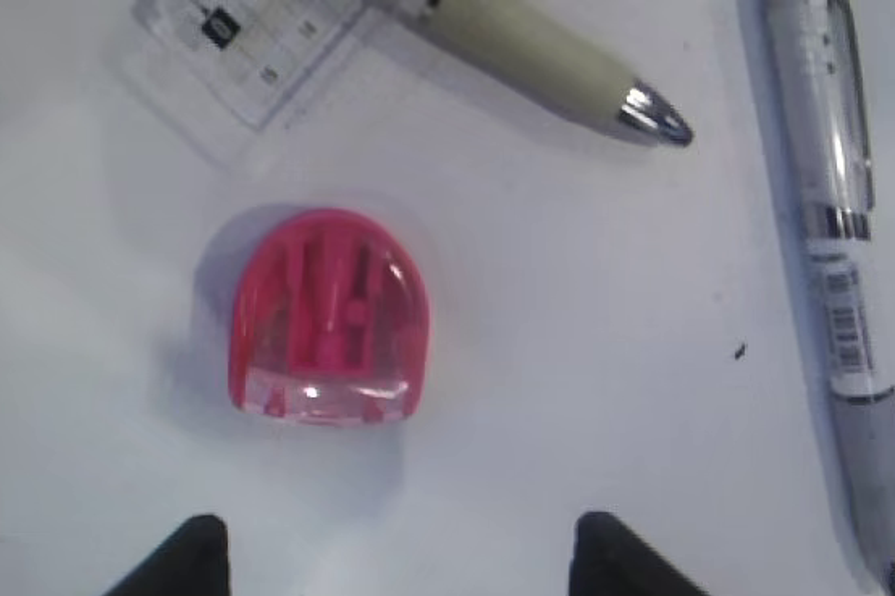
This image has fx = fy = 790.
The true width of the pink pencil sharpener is 35 millimeters.
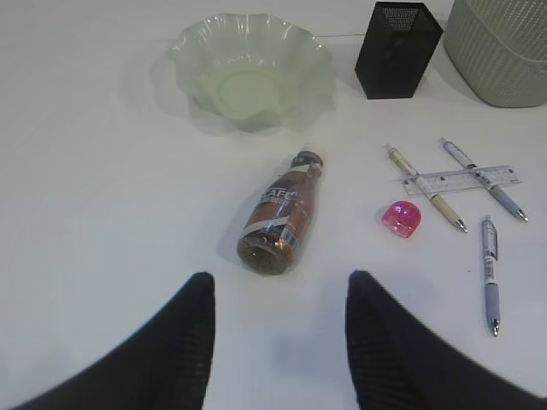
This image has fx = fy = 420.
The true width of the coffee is 57 millimeters.
